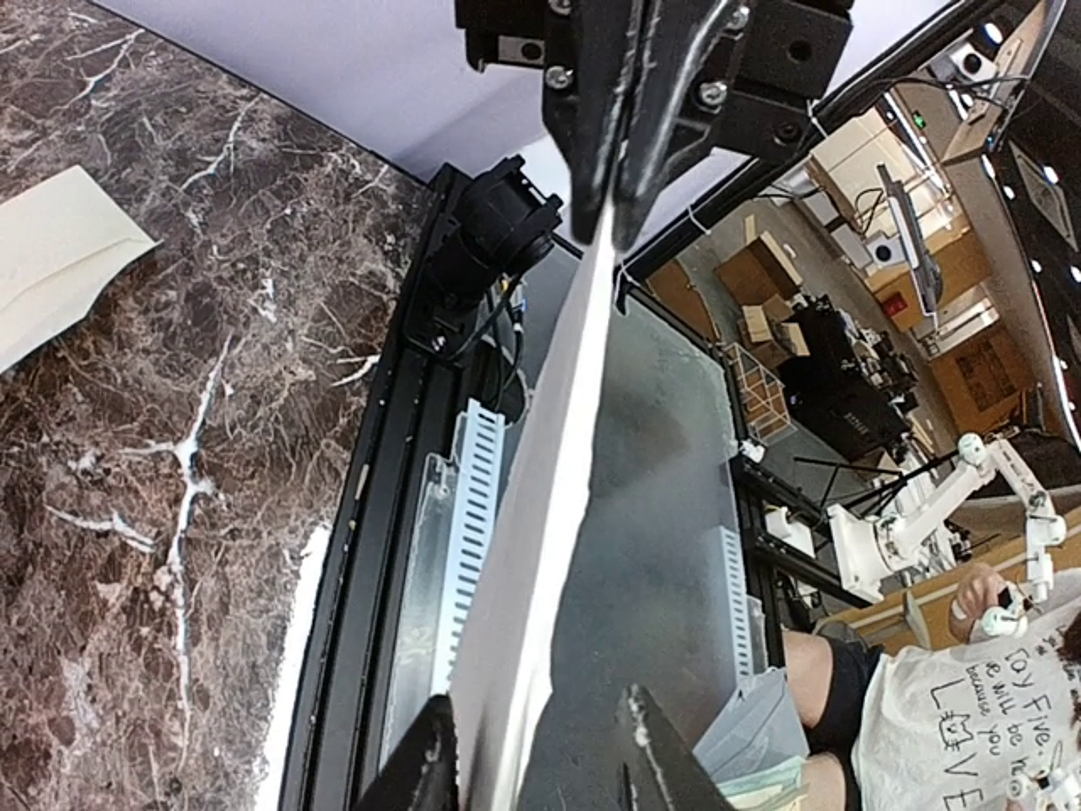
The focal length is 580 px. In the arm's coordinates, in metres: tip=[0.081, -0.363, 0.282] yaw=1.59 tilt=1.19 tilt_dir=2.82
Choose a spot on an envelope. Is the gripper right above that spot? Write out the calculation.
Envelope: pixel (70, 237)
Spot straight below the gripper: (230, 737)
Offset right in the picture ≈ -0.218 m
Offset up in the picture ≈ 0.283 m
Picture right, in the arm's axes = (cos(yaw), sin(yaw)) = (cos(1.59), sin(1.59)) = (-0.019, 1.000)
Picture up, in the arm's axes = (-sin(yaw), cos(yaw)) = (-1.000, -0.019)
Move = offset right × picture right + offset up × picture up = -0.218 × (-0.019, 1.000) + 0.283 × (-1.000, -0.019) = (-0.279, -0.223) m
Target = tip + move = (0.081, -0.363) + (-0.279, -0.223) = (-0.198, -0.586) m
Length of the move = √((-0.279)² + (-0.223)²) = 0.357 m
Lined up (within 0.02 m)? 0.357 ≥ 0.02, so no
